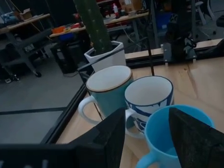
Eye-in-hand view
Prompt: What lateral offset do the fingertips have to make up to be aligned with the blue mug at (x=160, y=131)?
Response: 27 millimeters to the right

Prompt: Is the blue mug at (x=160, y=131) higher or lower than the gripper's aim point in the wrist camera, and by what distance?
Response: 89 millimeters down

Prompt: gripper pushed 200 millimeters where it points... still short of the blue mug at (x=160, y=131)?
Response: No

